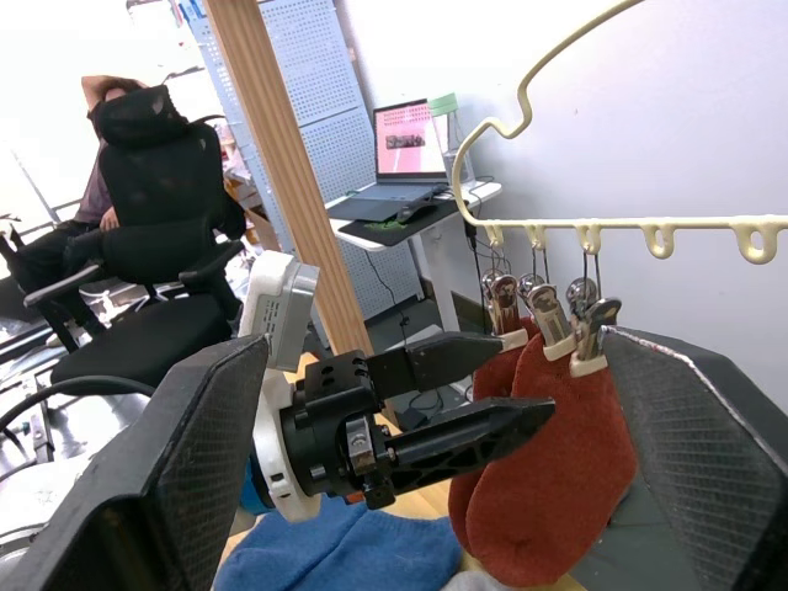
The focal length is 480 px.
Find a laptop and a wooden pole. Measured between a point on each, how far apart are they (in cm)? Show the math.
Laptop: at (408, 143), depth ≈ 140.8 cm
Wooden pole: at (289, 172), depth ≈ 50.0 cm
Offset across the image ≈ 35.0 cm
Depth offset = 140.8 - 50.0 = 90.8 cm
Distance = √(offset across the image² + depth offset²) = √(35.0² + 90.8²) = 97.3 cm
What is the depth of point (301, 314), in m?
0.203
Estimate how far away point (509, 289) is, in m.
0.258
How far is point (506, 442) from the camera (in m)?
0.201
